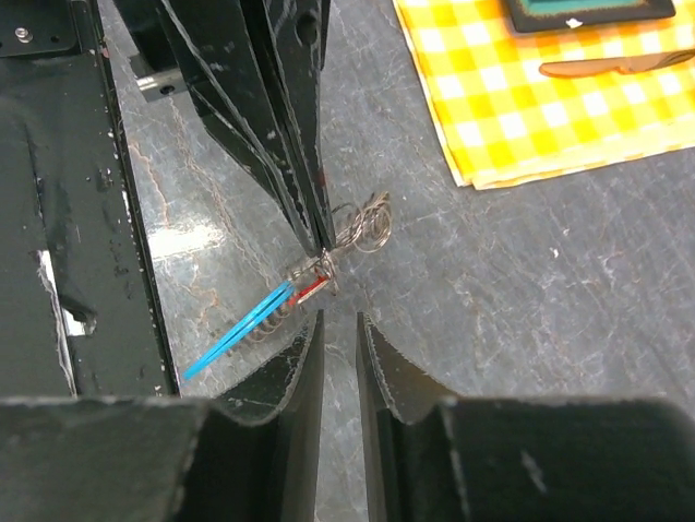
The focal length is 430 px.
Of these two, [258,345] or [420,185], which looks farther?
[420,185]

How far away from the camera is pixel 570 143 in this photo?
42.3 centimetres

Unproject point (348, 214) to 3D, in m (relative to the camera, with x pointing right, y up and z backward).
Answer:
(0.001, 0.040, -0.368)

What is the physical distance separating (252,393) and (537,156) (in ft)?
1.340

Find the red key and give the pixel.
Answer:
(311,288)

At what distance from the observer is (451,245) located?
15.03 inches

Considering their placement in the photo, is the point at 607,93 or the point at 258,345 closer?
the point at 258,345

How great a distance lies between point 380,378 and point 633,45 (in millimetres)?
551

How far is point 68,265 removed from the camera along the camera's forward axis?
0.315 m

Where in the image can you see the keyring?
(364, 226)

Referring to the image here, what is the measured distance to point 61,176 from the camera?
0.326 metres

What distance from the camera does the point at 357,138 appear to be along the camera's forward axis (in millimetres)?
383

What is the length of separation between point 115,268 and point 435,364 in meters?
0.267

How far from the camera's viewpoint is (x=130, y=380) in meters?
0.310

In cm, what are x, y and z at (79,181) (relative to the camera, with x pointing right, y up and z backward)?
(-20.9, 6.2, -32.8)

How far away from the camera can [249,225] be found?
350 mm

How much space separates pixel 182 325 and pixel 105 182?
0.129 m

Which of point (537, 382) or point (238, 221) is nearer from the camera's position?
point (238, 221)

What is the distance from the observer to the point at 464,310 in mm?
373
